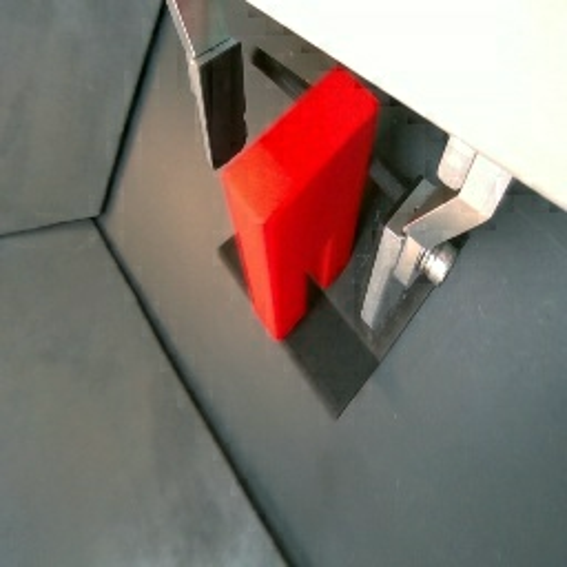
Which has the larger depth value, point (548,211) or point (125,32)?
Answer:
point (125,32)
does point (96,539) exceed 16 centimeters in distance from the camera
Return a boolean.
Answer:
True
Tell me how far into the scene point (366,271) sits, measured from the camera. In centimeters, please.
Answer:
22.2
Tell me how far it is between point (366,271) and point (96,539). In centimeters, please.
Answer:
27.0
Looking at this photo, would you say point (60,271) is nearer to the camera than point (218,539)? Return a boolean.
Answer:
False
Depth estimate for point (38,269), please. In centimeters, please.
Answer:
37.0
